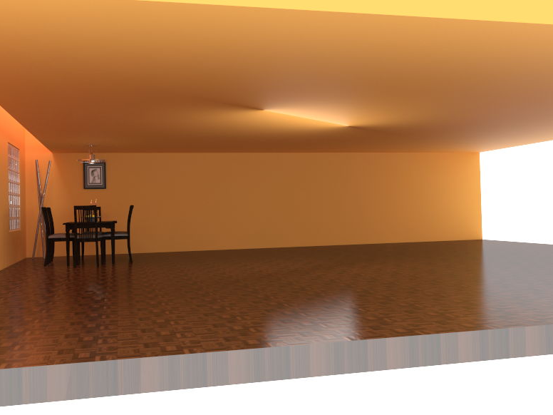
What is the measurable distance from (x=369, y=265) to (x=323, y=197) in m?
4.28

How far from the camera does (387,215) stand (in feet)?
39.2

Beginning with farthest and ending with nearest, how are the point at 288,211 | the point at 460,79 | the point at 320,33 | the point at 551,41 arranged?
the point at 288,211 > the point at 460,79 > the point at 551,41 > the point at 320,33

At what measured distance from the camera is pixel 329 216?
1168cm

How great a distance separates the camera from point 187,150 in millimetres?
10673

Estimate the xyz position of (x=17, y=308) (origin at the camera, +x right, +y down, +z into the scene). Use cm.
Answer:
(-193, 75, 474)

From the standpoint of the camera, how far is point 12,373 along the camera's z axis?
289 centimetres

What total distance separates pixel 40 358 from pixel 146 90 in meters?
2.80

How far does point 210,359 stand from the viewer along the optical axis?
10.2ft

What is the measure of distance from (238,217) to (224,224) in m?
0.28

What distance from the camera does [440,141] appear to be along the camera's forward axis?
1011cm

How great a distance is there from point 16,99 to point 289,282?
296 cm

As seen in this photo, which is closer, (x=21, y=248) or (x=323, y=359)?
(x=323, y=359)

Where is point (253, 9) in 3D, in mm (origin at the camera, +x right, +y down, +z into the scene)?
(-118, -1013, 3217)

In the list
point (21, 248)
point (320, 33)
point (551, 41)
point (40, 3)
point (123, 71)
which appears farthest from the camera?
point (21, 248)

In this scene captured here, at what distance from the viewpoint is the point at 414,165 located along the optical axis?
12094 mm

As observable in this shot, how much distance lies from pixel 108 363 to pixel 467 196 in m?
10.5

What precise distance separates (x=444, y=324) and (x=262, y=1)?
206 centimetres

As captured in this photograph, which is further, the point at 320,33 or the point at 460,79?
the point at 460,79

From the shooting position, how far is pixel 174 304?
4749mm

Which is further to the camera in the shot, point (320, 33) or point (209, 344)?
point (320, 33)

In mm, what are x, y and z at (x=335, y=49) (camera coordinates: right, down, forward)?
(381, -1022, 4067)

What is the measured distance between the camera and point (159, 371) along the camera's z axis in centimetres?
305
